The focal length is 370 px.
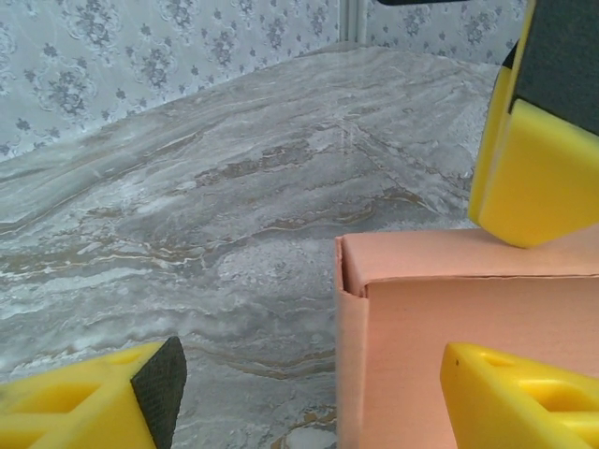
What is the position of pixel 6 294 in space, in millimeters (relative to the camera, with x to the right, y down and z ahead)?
(-190, 44, 231)

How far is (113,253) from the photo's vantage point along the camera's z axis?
0.845 ft

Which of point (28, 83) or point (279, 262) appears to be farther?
point (28, 83)

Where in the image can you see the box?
(440, 318)

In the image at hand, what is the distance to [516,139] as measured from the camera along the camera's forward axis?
0.081m

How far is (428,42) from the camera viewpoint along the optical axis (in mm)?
670

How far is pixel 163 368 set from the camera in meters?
0.082

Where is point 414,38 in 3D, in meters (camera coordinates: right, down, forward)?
(0.206, -0.349, 0.682)

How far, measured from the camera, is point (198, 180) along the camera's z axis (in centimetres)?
32.9

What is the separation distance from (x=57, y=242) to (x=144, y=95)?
293mm

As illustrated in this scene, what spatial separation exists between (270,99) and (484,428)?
0.458 meters

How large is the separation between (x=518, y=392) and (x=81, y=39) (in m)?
0.514

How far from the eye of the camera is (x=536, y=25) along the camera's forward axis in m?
0.076

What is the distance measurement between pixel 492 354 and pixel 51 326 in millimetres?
230

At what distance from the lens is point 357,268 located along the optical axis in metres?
0.094

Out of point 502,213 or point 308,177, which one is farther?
point 308,177

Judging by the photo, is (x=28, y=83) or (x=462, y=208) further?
(x=28, y=83)

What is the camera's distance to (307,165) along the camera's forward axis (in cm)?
34.1
